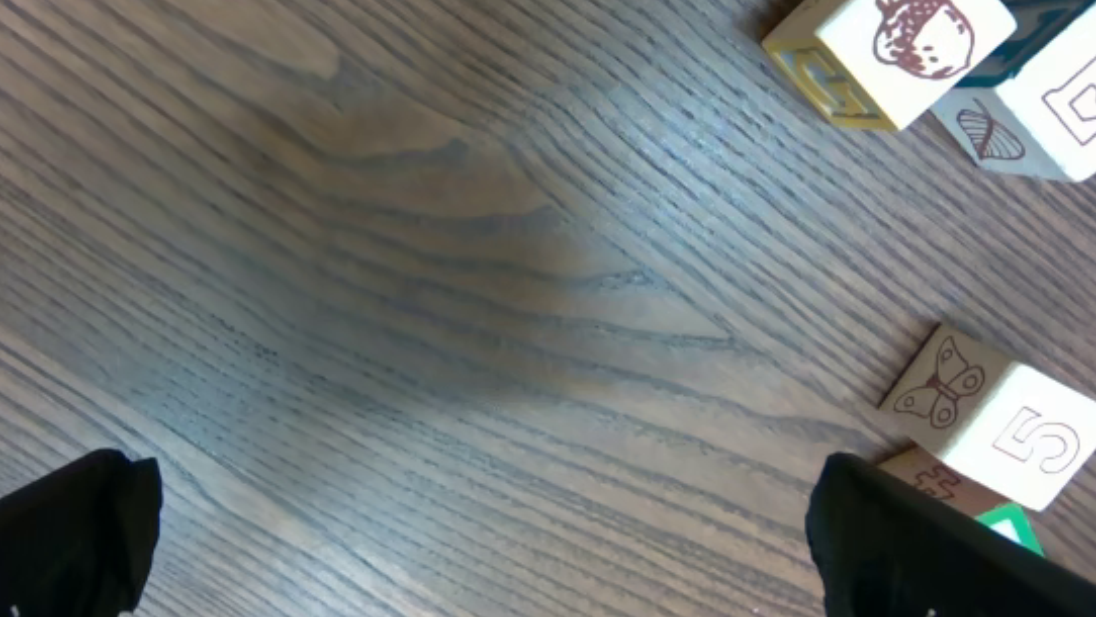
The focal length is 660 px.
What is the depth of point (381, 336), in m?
0.189
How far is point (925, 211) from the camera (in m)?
0.177
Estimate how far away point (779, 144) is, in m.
0.174
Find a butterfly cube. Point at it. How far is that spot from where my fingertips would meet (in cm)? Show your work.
Where the fingertips would meet: pixel (454, 492), depth ≈ 9.5 cm
Butterfly cube: pixel (993, 417), depth ≈ 15.8 cm
Ahead = object depth − fingertip depth = 15.8 − 9.5 = 6.3 cm
Right of the fingertips ≈ 13.1 cm
Down from the fingertips ≈ 0.5 cm
Distance = √(ahead² + right² + down²) = √(6.3² + 13.1² + 0.5²) = 14.5 cm
